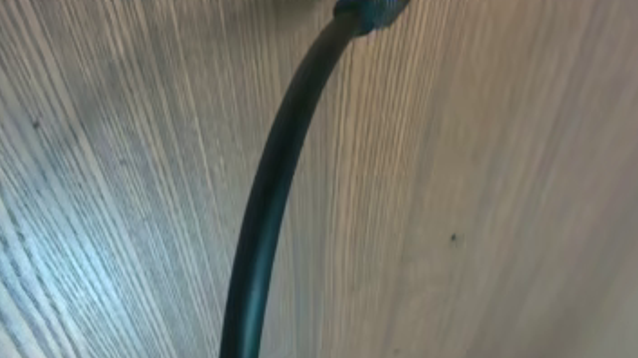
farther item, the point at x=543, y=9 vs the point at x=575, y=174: The point at x=575, y=174
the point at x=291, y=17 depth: 19.0 centimeters
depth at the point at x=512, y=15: 25.4 centimeters
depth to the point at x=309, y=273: 28.9 centimeters
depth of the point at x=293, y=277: 28.3 centimeters
